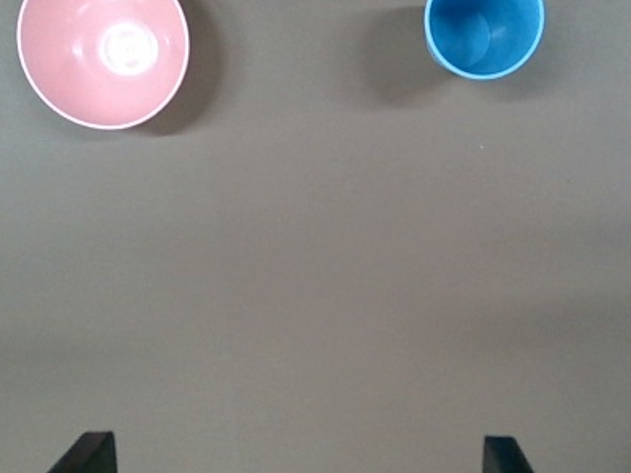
1. From this vantage point, how far off is the point at 179,335?
(A) 16.0 inches (B) 23.1 inches
B
2. Estimate the distance from the camera to the point at 229,76.
(A) 21.3 inches (B) 11.8 inches
A
3. How far off is the point at 195,272 from whoever took this picture?
(A) 22.7 inches (B) 40.8 inches (C) 12.6 inches
A
4. Need depth of the point at 242,57 from the camera.
(A) 38.6 inches (B) 21.2 inches
B
5. What's the as-the-crow-flies distance from the point at 300,283 to the point at 195,272?
(A) 2.3 inches (B) 3.8 inches
B
6. What's the range from the camera to the point at 300,283?
(A) 40.1 inches (B) 12.7 inches (C) 22.5 inches (D) 7.1 inches
C
7. Looking at this photo, what's the depth of the point at 543,322?
(A) 22.3 inches (B) 41.4 inches
A
